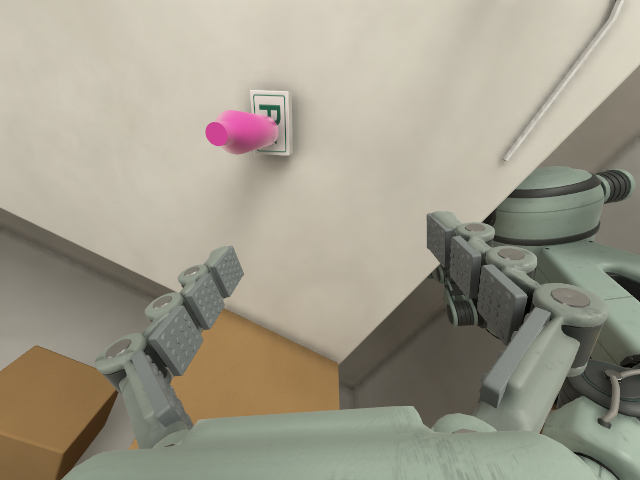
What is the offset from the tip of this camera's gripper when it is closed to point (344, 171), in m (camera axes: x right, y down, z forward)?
(0.044, -0.140, 0.333)

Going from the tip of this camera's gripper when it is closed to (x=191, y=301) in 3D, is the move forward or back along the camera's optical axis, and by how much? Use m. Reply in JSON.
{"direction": "back", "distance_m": 0.038}

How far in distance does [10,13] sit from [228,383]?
746 mm

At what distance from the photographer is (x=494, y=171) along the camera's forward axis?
47.1 cm

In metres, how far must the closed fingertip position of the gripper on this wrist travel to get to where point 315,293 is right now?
0.481

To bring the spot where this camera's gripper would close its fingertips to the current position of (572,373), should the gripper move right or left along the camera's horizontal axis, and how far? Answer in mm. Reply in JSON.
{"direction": "right", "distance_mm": 68}

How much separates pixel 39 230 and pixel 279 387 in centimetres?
180.8

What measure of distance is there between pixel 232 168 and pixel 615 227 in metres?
1.462

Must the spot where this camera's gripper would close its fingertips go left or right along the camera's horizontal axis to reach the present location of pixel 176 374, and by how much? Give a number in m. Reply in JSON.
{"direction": "left", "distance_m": 0.062}

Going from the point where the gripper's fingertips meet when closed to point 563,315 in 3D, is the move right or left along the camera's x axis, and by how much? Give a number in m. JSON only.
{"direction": "right", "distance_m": 0.059}

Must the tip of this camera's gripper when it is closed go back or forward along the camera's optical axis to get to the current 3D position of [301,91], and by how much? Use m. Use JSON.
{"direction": "forward", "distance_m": 0.278}

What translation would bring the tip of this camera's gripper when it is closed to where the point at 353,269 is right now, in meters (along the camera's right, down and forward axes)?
(0.075, 0.066, 0.428)

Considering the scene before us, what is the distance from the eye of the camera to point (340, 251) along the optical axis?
1.832 ft

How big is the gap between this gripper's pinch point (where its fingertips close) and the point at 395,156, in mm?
383

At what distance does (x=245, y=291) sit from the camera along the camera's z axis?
618 millimetres

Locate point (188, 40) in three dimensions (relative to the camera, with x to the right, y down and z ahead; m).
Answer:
(-0.218, -0.331, 0.404)

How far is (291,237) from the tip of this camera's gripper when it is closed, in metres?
0.405

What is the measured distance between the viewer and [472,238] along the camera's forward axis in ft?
0.344

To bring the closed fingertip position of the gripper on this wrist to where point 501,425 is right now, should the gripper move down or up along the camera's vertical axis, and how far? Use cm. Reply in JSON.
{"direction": "down", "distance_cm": 3.6}

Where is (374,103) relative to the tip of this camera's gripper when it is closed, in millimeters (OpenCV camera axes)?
(92, -245, 281)
